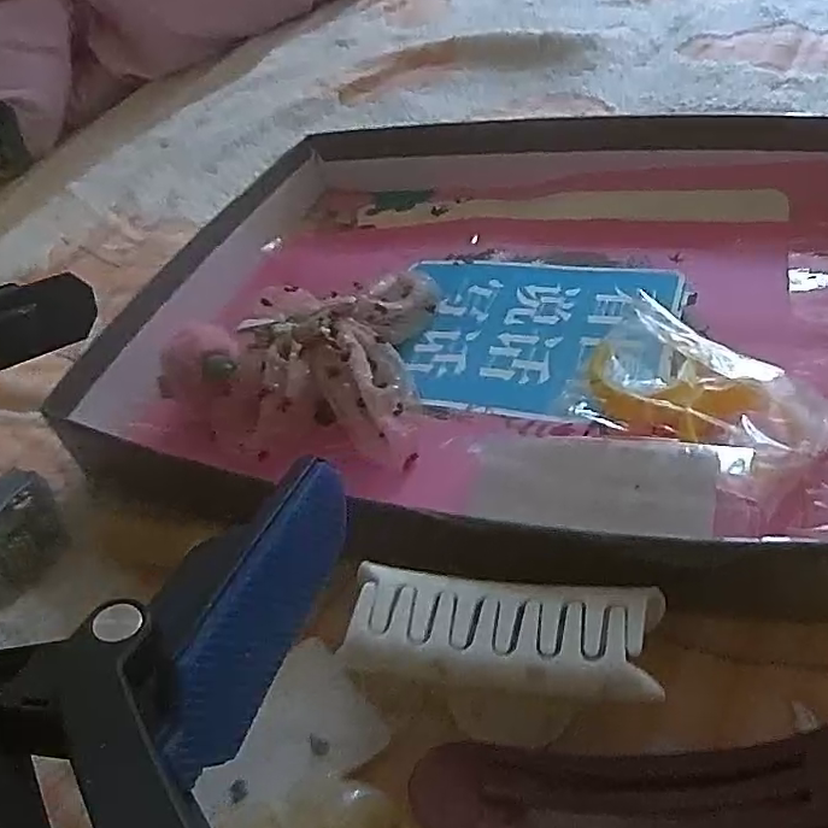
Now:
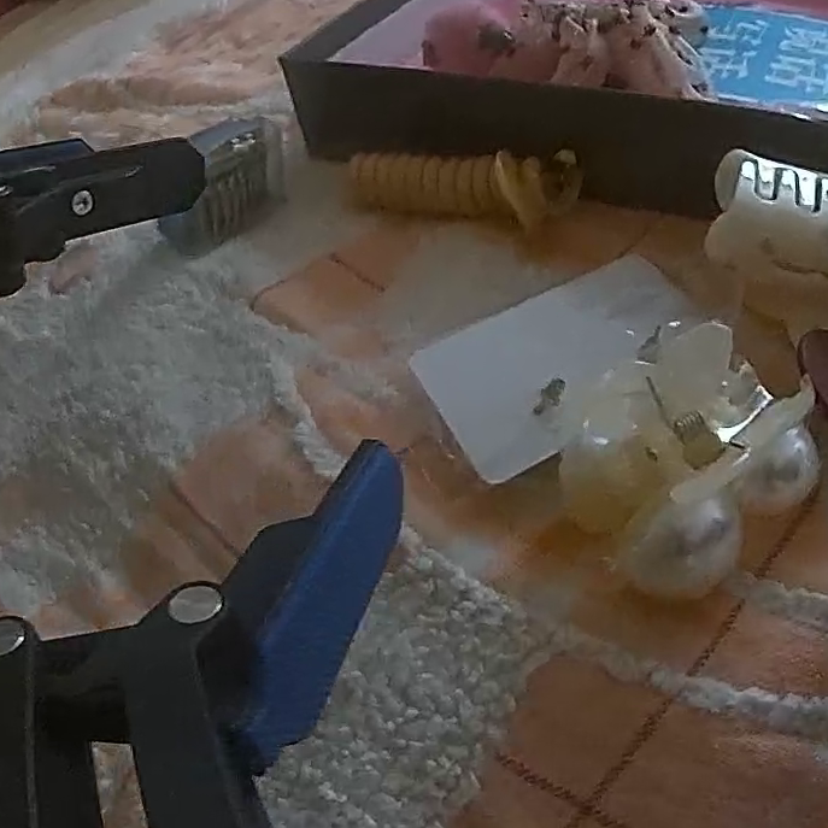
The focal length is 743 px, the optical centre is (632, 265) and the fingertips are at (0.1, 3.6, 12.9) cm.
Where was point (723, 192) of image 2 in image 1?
[357, 604]
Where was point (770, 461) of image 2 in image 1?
out of view
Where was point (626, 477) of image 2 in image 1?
out of view
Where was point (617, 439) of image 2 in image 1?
out of view
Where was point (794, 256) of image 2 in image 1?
[417, 677]
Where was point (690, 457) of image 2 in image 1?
out of view
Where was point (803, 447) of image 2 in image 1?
out of view
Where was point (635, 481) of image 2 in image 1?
out of view
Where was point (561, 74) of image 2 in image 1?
[262, 421]
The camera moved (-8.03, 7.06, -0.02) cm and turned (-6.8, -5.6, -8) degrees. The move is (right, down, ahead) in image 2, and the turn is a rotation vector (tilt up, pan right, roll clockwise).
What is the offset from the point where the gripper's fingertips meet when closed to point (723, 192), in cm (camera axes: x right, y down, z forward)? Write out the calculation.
Match in image 1: (357, 604)
Lens distortion: too large to triangulate
Depth by eye ≈ 17.2 cm
Right of the camera = (x - centre x) * depth / focal length = (723 - 632) * 17.2 / 743 = 2.1 cm
Down from the camera = (y - centre y) * depth / focal length = (192 - 265) * 17.2 / 743 = -1.7 cm
Offset = (right, down, depth) - fingertips = (2.1, -1.7, 17.2) - (0.1, 3.6, 12.9) = (2.0, -5.3, 4.3) cm
If I closed now, would that point be between the fingertips? no
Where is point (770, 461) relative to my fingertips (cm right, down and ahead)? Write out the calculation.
Match in image 1: out of view, so can't triangulate
Depth by eye ≈ 12.4 cm
Right of the camera ≈ 2.4 cm
Down from the camera ≈ 3.4 cm
Offset = (right, down, depth) - fingertips = (2.4, 3.4, 12.4) - (0.1, 3.6, 12.9) = (2.3, -0.2, -0.5) cm
If I closed now, would that point be between the fingertips? maybe
